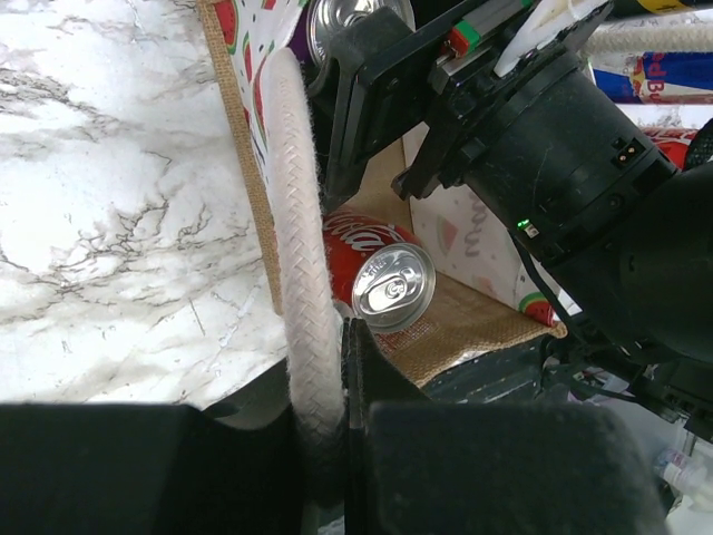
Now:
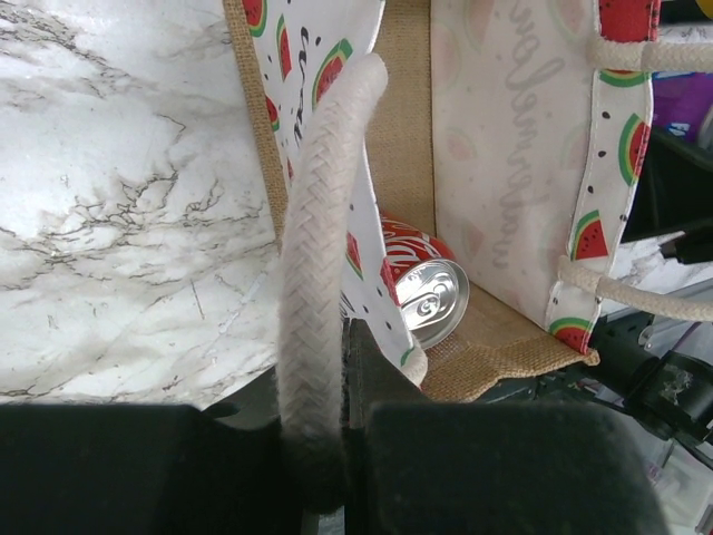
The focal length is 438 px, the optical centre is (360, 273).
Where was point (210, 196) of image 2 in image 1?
[199, 220]
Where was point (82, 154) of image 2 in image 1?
[82, 193]
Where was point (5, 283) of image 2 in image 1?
[21, 314]
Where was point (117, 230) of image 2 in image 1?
[118, 258]
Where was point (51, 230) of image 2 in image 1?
[59, 263]
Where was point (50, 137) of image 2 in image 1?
[53, 181]
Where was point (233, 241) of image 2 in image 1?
[225, 259]
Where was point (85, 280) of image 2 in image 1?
[93, 306]
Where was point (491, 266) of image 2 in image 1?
[468, 261]
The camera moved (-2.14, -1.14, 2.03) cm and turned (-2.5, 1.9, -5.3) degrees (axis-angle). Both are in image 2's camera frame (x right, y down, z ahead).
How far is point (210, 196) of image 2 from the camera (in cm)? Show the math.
Match in image 1: (199, 220)
Lens distortion: small
With the camera's turn undone = (199, 220) rotated by (2.5, -1.9, 5.3) degrees = (188, 184)
Parallax in x = 188 − 210 = -22 px
Pixels from centre = 188 − 360 = -172 px
Depth = (focal length × move right − pixels from centre × move ahead) / parallax = (438 × (-2.14) − (-172) × 2.03) / (-22) = (-937.32 − (-349.16)) / (-22) = -588.16 / (-22) = 26.7 cm
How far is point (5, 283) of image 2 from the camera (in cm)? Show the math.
Match in image 1: (21, 314)
Lens distortion: small
With the camera's turn undone = (21, 314) rotated by (2.5, -1.9, 5.3) degrees = (-4, 263)
Parallax in y = 263 − 283 = -20 px
Pixels from centre = 263 − 273 = -10 px
Depth = (focal length × move down − pixels from centre × move ahead) / parallax = (438 × (-1.14) − (-10) × 2.03) / (-20) = (-499.32 − (-20.3)) / (-20) = -479.02 / (-20) = 24.0 cm
